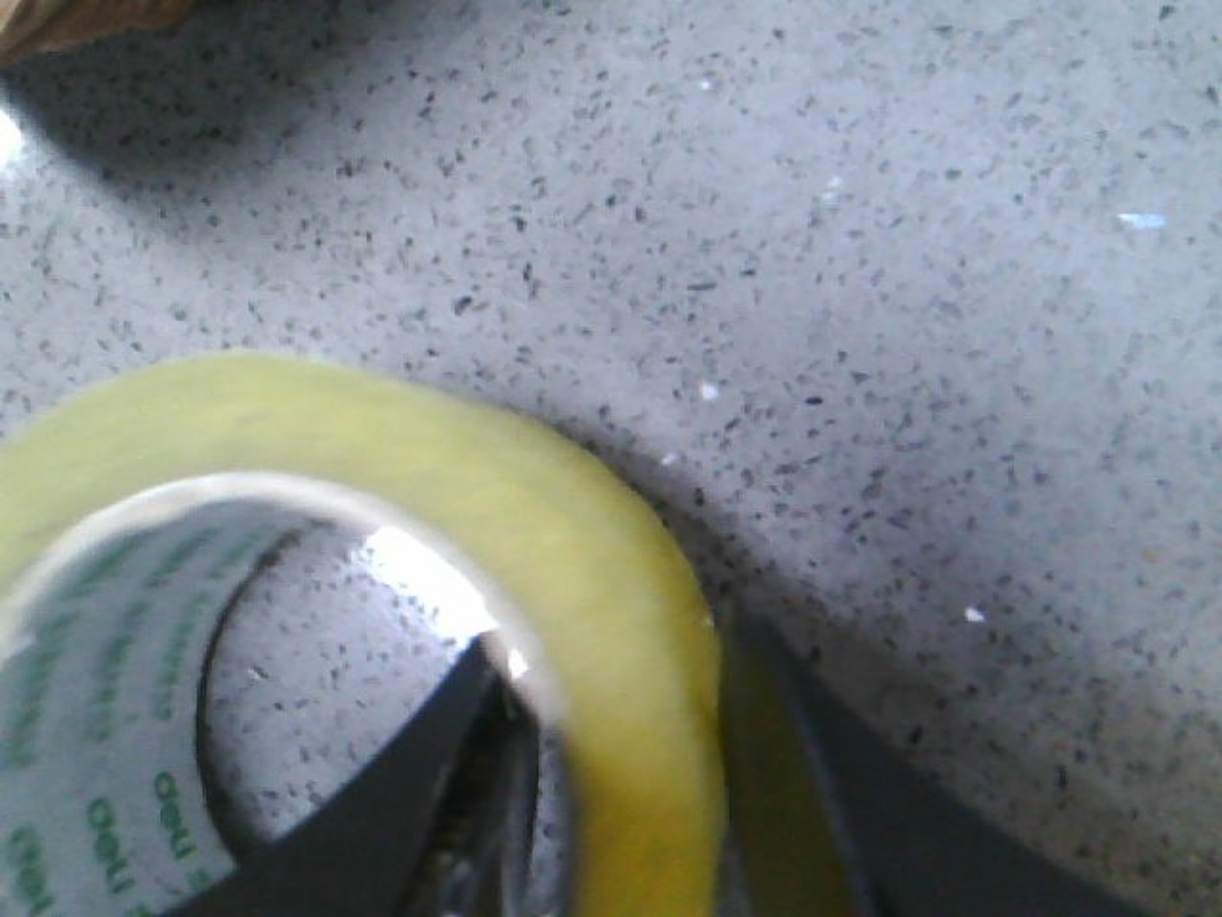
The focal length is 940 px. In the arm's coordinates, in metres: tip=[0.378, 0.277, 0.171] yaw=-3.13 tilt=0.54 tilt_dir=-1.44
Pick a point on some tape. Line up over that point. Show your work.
Tape: at (146, 495)
Spot straight below the gripper: (628, 694)
Error right in the picture ≈ -0.061 m
Error up in the picture ≈ 0.026 m
Picture right, in the arm's axes = (cos(yaw), sin(yaw)) = (cos(-3.13), sin(-3.13)) = (-1.000, -0.012)
Picture up, in the arm's axes = (-sin(yaw), cos(yaw)) = (0.012, -1.000)
Move = error right · picture right + error up · picture up = -0.061 · (-1.000, -0.012) + 0.026 · (0.012, -1.000) = (0.061, -0.025) m
Target = tip + move = (0.378, 0.277) + (0.061, -0.025) = (0.439, 0.252) m
Distance to move = √(0.061² + (-0.025)²) = 0.066 m
Lined up before the move (within 0.02 m)? 0.066 ≥ 0.02, so no
